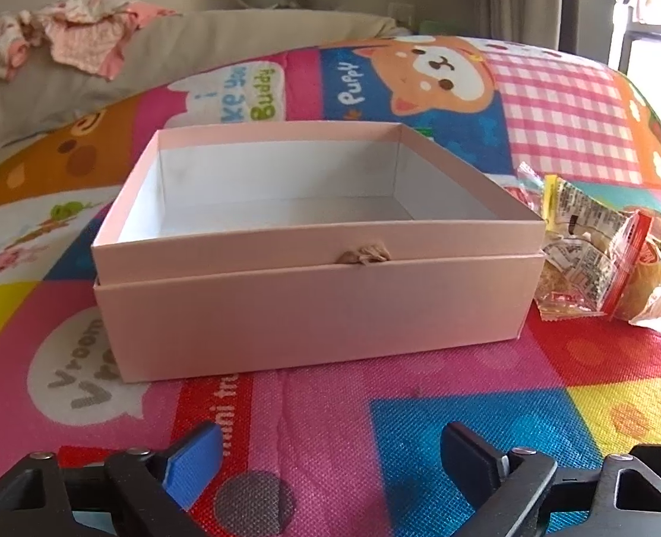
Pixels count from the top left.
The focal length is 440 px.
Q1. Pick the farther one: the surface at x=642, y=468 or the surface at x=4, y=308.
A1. The surface at x=4, y=308

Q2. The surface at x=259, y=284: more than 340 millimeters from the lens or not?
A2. No

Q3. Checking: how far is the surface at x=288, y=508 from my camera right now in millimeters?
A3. 134 millimeters

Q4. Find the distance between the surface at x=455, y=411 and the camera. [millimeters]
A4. 178 millimeters

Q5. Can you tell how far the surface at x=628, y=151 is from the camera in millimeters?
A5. 458 millimeters

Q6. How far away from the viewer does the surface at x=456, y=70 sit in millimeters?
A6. 460 millimeters

